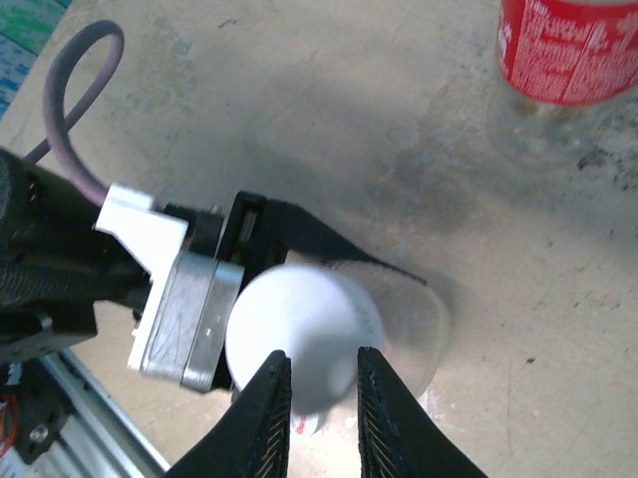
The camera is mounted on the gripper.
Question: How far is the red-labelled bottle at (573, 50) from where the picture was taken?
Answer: 14.5cm

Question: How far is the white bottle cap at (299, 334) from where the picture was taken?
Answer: 10.4cm

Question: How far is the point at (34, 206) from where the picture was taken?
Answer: 15.7cm

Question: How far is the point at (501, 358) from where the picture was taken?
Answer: 26.2cm

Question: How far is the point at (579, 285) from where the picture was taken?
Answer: 25.5cm

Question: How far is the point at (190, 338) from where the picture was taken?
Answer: 12.7cm

